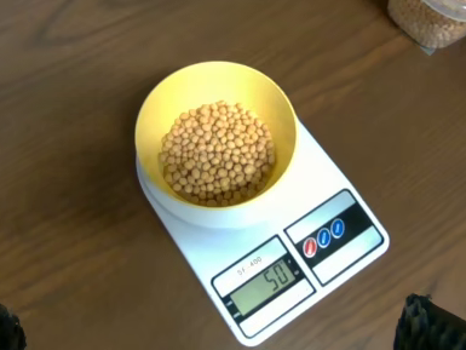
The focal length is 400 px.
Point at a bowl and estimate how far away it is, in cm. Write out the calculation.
Pixel: (213, 81)
Endpoints: (194, 224), (234, 63)
Apparent size = sqrt((234 - 194)^2 + (224 - 63)^2) = 166 px
Physical size ≈ 13.0 cm
Distance from the camera = focal length * physical size / apparent size = 400 * 13.0 / 166 = 31.3 cm
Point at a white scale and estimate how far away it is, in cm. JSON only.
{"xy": [270, 265], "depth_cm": 32.0}
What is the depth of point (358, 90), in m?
0.395
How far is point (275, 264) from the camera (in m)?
0.322
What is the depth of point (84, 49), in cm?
42.0
